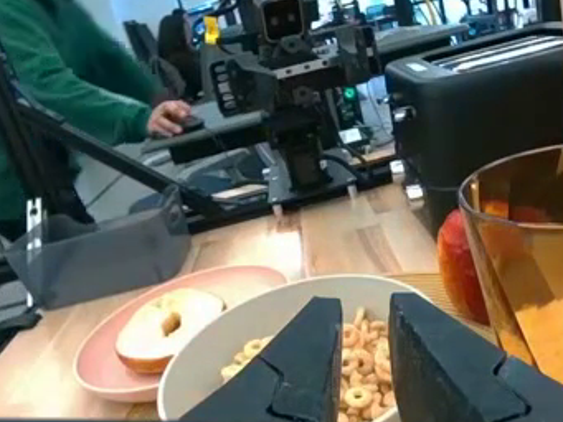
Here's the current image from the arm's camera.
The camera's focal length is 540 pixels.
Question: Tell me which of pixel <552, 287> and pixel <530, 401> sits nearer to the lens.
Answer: Pixel <530, 401>.

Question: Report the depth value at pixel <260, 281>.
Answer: 0.537 m.

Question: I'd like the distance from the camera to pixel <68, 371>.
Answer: 0.512 m.

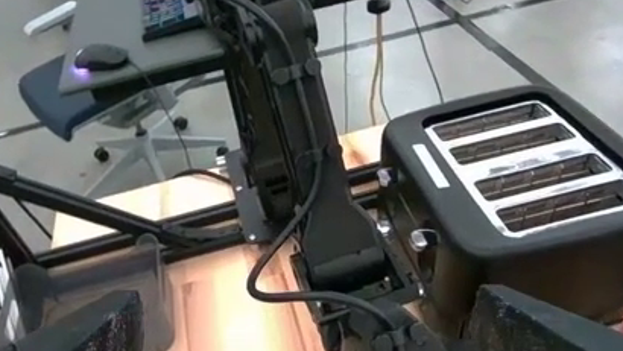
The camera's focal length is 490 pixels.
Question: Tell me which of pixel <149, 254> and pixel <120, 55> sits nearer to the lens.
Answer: Pixel <149, 254>.

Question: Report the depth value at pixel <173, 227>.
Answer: 0.663 m.

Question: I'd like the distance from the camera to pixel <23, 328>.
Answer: 0.558 m.

